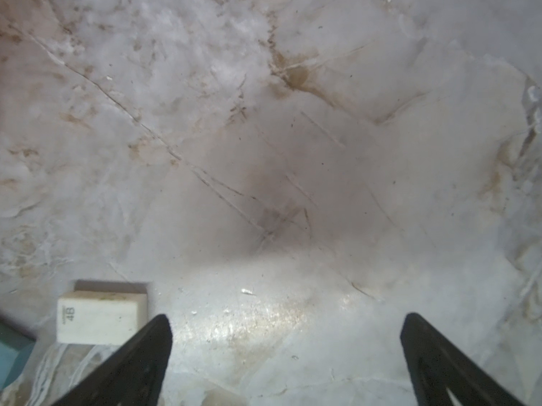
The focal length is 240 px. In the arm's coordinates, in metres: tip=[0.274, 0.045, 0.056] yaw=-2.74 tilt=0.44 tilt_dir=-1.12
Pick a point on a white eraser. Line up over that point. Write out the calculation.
White eraser: at (101, 316)
Spot straight below the gripper: (291, 282)
Error right in the image ≈ -0.103 m
Error up in the image ≈ -0.015 m
Image right, in the arm's axes = (cos(yaw), sin(yaw)) = (cos(-2.74), sin(-2.74)) = (-0.920, -0.391)
Image up, in the arm's axes = (-sin(yaw), cos(yaw)) = (0.391, -0.920)
Move = error right · image right + error up · image up = -0.103 · (-0.920, -0.391) + (-0.015) · (0.391, -0.920) = (0.089, 0.054) m
New position = tip + move = (0.274, 0.045) + (0.089, 0.054) = (0.363, 0.099) m
Length of the move = √(0.089² + 0.054²) = 0.104 m
Lined up before moving (within 0.02 m)? 0.104 ≥ 0.02, so no
